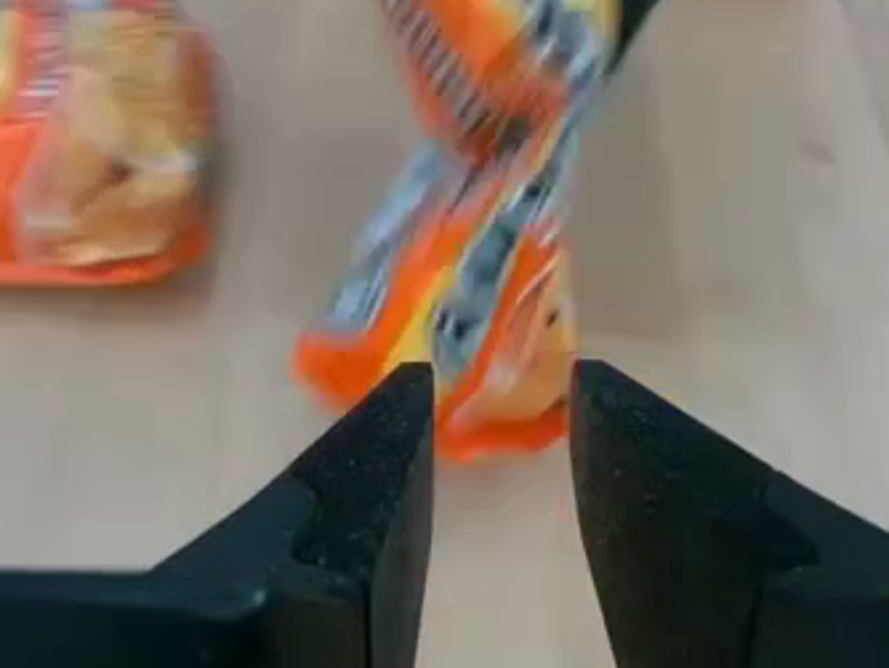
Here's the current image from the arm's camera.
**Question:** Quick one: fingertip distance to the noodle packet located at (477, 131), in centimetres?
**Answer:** 8.4 cm

